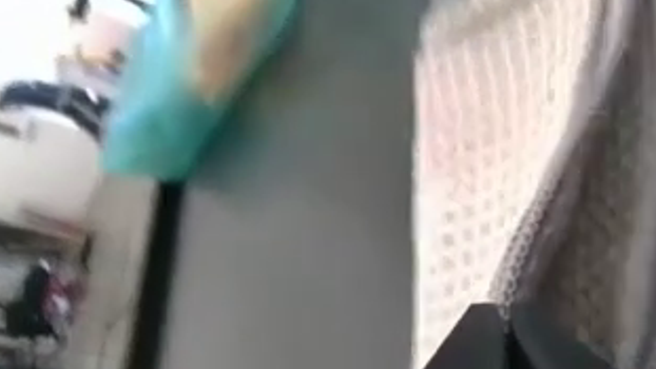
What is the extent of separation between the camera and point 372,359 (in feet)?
0.842

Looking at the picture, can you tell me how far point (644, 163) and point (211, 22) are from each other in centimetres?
42.7

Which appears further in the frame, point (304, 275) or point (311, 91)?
point (311, 91)

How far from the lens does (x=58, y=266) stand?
14.838ft

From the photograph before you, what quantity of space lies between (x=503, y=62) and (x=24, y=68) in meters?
4.626

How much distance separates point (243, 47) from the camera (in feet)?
1.695

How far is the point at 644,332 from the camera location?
0.129 m

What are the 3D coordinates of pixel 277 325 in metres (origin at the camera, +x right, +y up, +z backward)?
(-0.024, -0.072, -0.352)

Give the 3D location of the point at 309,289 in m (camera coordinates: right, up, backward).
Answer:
(-0.008, -0.050, -0.329)

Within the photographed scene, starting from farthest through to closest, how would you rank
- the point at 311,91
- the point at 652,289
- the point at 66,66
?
the point at 66,66 → the point at 311,91 → the point at 652,289

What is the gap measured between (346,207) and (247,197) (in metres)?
0.155

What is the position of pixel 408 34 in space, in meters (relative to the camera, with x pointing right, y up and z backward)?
(0.038, 0.069, -0.318)

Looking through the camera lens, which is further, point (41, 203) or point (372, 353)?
point (41, 203)

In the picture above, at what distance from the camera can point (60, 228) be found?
15.145 feet

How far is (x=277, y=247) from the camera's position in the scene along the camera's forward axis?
0.386 metres

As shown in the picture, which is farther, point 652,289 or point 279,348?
point 279,348

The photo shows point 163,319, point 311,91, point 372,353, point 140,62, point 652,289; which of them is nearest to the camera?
point 652,289

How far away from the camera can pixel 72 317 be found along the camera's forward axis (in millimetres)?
4413

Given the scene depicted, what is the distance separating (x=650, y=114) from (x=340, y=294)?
177mm

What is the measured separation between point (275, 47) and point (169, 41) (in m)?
0.127

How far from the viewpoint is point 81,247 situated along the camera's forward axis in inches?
181.24

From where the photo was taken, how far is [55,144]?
4.629m

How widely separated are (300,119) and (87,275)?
14.549ft
